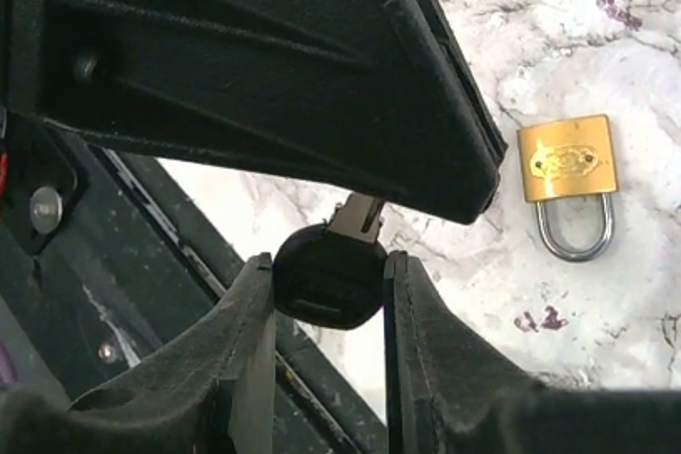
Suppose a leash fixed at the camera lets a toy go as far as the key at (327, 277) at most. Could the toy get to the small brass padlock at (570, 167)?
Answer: No
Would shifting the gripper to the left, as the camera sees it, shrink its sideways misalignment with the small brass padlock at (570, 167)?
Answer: No
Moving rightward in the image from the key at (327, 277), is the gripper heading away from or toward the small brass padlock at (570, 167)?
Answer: Toward
